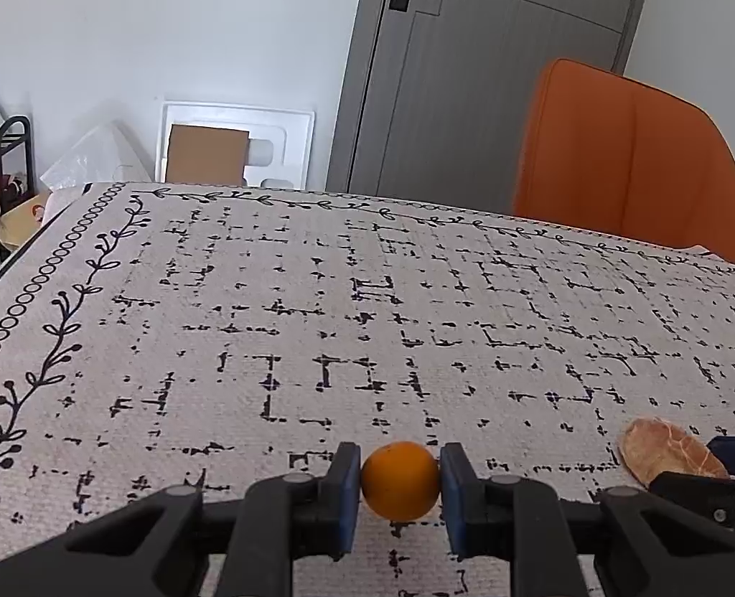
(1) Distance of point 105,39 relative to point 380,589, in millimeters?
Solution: 1669
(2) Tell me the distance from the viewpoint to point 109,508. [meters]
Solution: 0.155
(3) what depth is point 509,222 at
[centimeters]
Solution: 44.7
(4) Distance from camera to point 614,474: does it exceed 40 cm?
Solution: no
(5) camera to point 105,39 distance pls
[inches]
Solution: 52.3
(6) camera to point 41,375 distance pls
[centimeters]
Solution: 20.2
